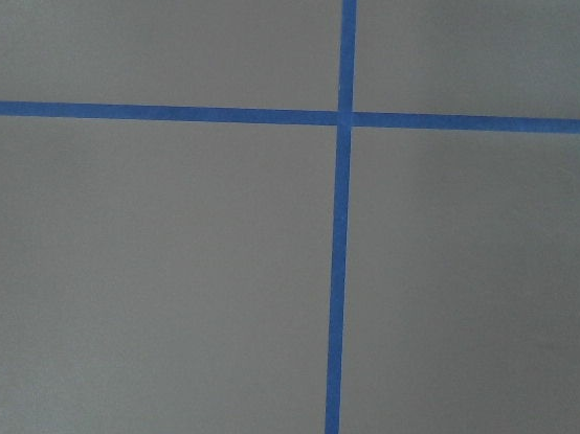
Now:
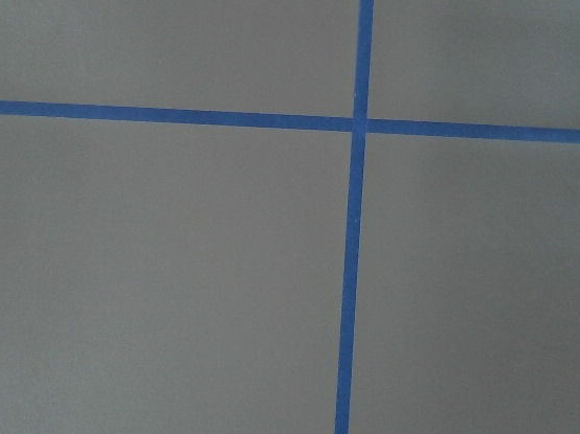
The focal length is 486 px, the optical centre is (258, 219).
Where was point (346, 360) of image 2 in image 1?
[335, 362]
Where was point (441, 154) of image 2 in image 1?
[429, 147]
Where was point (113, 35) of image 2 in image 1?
[88, 29]
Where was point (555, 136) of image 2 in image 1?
[547, 126]
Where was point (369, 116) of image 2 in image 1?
[354, 109]
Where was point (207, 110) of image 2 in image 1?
[187, 105]
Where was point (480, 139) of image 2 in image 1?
[469, 131]
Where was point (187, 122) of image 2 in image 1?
[167, 119]
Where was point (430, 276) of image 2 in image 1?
[421, 274]
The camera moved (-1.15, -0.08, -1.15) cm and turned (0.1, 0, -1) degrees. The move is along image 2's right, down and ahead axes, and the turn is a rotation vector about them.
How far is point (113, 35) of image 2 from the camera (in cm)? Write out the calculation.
In image 1: (88, 29)
Lens distortion: small
With the camera's turn undone = (88, 29) rotated by (-0.1, 0, 1) degrees = (91, 27)
Shift in x = 91 - 113 = -22 px
Pixels from centre = 91 - 258 = -167 px
Depth = (focal length · move right - pixels from centre · move ahead) / shift = (486 · (-1.15) - (-167) · (-1.15)) / (-22) = (-558.9 - 192.05) / (-22) = -750.95 / (-22) = 34.1 cm
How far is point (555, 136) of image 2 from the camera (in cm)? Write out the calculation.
In image 1: (547, 126)
Lens distortion: small
With the camera's turn undone = (547, 126) rotated by (-0.1, 0, 1) degrees = (548, 132)
Shift in x = 548 - 555 = -7 px, too small to triangulate
Estimated depth ≈ 33.8 cm
